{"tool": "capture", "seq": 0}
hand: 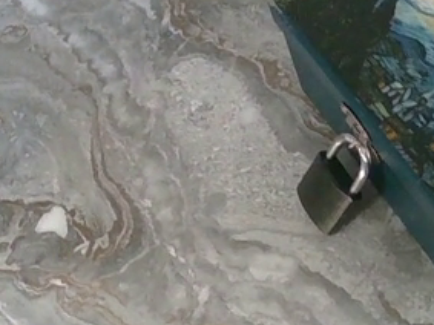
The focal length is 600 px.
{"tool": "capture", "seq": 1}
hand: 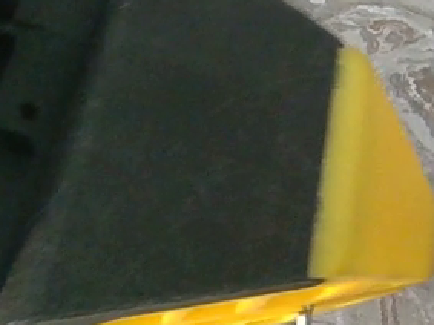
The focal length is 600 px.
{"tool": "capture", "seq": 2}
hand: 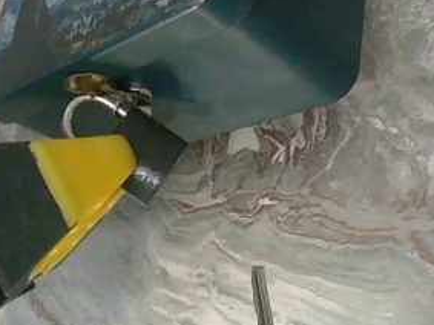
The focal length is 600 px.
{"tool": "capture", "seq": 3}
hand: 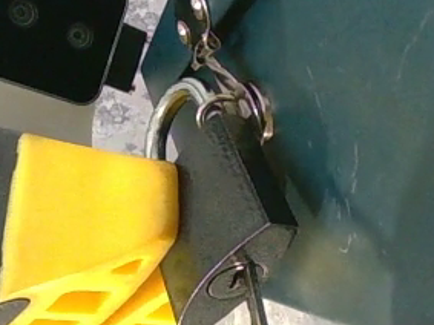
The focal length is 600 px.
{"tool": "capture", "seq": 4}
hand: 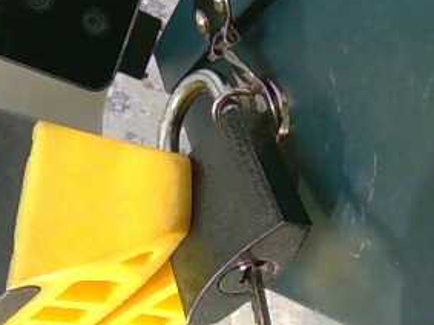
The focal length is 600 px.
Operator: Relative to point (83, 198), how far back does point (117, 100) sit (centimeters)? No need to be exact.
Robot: 59 cm
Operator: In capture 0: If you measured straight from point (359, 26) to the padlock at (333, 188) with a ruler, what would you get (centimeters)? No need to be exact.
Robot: 7 cm
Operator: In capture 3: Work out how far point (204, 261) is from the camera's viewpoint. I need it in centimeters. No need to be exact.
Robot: 11 cm
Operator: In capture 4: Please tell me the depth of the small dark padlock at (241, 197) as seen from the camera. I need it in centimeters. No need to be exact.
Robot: 11 cm
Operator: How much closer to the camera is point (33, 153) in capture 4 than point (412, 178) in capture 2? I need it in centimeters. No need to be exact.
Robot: 10 cm
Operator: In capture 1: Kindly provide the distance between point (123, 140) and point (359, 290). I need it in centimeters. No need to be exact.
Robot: 4 cm
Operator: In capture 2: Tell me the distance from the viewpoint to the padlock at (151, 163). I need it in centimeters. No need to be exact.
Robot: 25 cm
